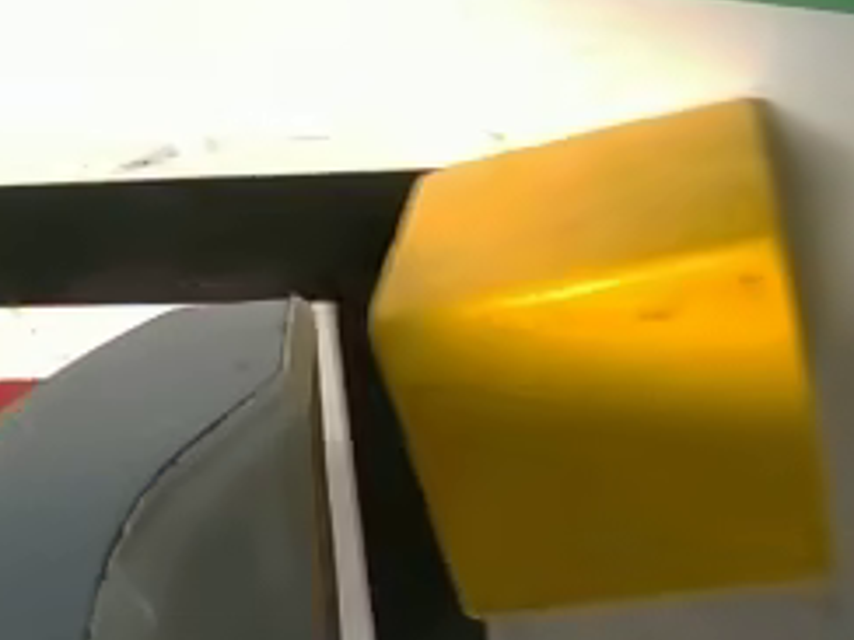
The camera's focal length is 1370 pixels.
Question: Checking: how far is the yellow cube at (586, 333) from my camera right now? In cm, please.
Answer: 13.5 cm from the camera.

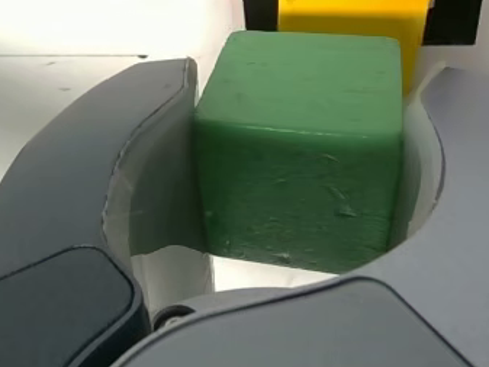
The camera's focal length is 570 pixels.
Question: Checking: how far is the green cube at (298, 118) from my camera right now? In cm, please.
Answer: 10.6 cm from the camera.

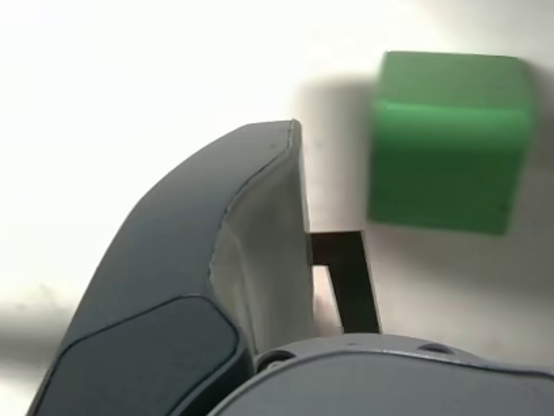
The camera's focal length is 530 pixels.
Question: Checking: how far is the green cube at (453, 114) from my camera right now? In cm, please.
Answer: 13.7 cm from the camera.

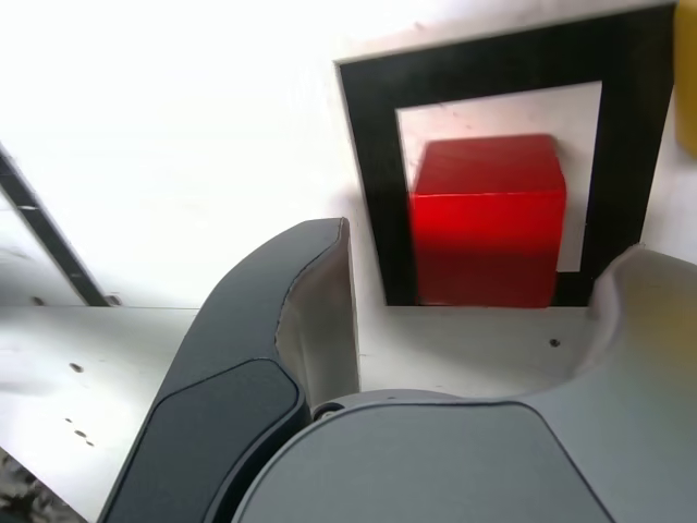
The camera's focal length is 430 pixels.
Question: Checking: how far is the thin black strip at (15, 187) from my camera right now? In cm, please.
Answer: 21.3 cm from the camera.

